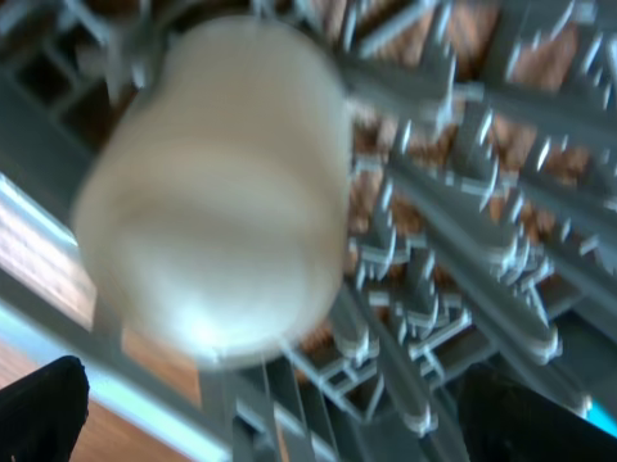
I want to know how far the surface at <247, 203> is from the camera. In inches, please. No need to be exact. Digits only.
3
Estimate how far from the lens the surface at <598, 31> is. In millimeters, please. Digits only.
182
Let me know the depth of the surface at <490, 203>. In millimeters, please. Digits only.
224
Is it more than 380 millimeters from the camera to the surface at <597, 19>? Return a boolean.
false
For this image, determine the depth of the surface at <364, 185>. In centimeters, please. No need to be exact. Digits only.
19
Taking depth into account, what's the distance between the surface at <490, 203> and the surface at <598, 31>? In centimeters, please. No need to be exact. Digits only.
8
